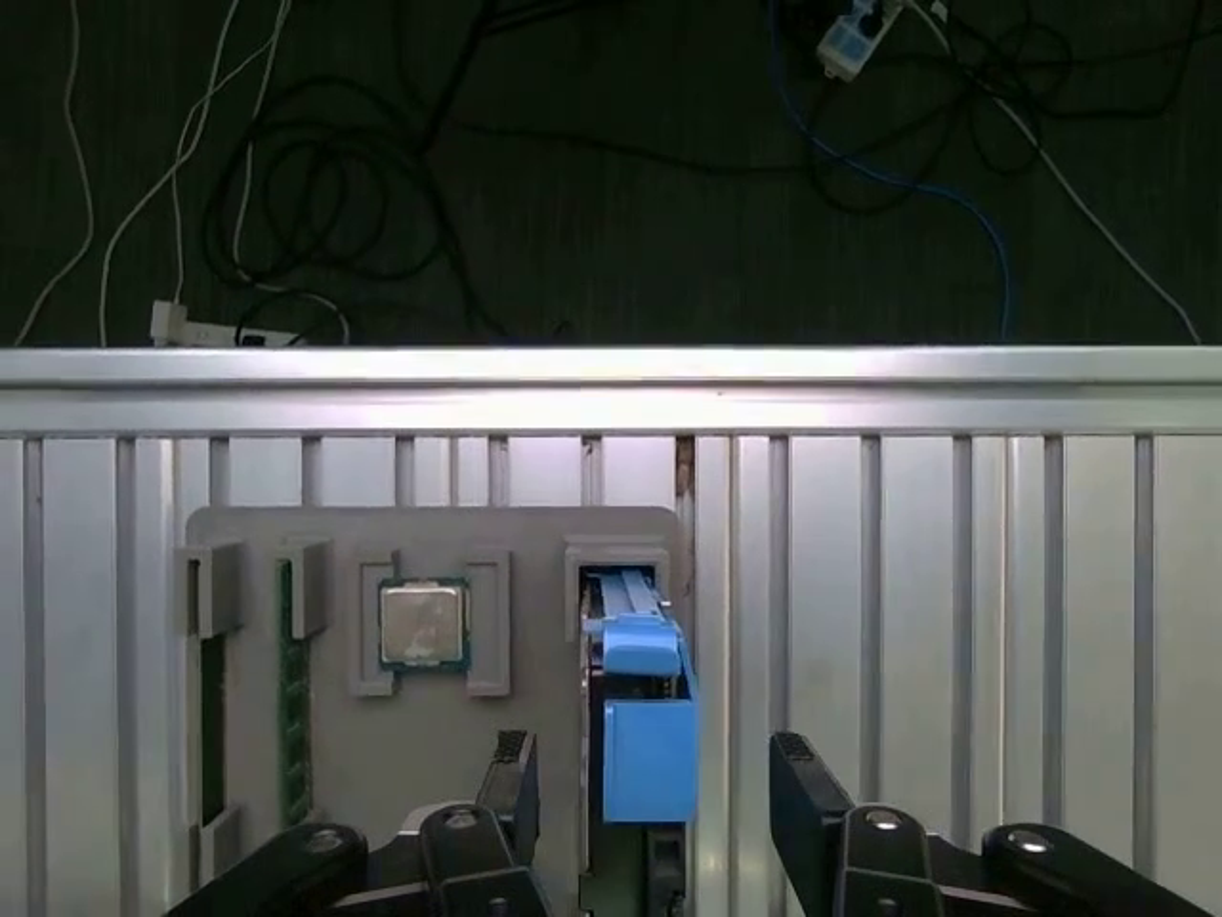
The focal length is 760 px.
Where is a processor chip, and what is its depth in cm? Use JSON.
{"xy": [422, 612], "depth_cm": 30.3}
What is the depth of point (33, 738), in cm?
32.1
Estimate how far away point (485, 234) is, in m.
1.15
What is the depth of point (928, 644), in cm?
32.6
